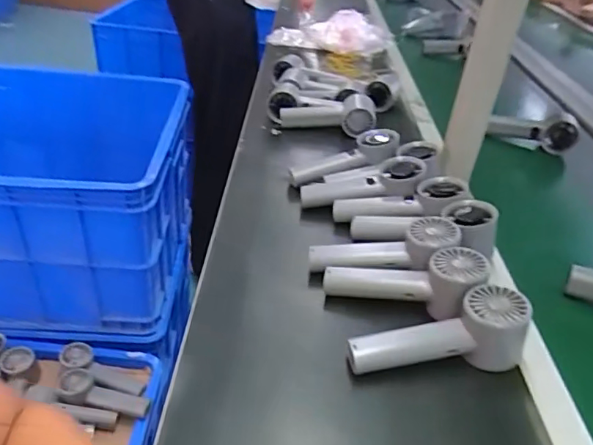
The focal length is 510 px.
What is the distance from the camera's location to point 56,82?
119.5 cm

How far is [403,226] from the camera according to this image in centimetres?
57.8

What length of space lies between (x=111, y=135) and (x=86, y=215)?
0.476m

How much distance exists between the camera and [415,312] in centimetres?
50.5

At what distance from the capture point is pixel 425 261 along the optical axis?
0.512 meters

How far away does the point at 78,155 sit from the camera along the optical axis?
1.262m

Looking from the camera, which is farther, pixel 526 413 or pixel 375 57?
pixel 375 57

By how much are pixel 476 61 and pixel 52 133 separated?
3.249 feet

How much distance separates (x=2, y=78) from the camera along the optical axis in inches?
46.17

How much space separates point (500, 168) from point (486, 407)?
0.628 m

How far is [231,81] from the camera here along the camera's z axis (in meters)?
1.360

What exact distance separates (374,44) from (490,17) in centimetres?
73.7

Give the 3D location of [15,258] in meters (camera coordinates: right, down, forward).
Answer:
(-0.493, 0.063, 0.889)

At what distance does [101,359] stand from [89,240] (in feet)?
0.772

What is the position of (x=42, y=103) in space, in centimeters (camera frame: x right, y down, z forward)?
(-59.8, -27.9, 121.6)

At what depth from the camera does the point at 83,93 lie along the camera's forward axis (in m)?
1.212

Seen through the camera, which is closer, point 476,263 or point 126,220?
point 476,263

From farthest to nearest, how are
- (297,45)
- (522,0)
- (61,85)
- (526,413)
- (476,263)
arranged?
(297,45), (61,85), (522,0), (476,263), (526,413)

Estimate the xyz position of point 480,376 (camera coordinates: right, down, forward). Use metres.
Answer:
(0.165, 0.138, 0.450)

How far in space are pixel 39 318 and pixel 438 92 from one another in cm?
122.3

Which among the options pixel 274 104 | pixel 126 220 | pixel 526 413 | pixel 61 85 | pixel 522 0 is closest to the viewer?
pixel 526 413

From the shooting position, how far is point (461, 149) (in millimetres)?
757

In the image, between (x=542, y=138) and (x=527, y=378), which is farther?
(x=542, y=138)
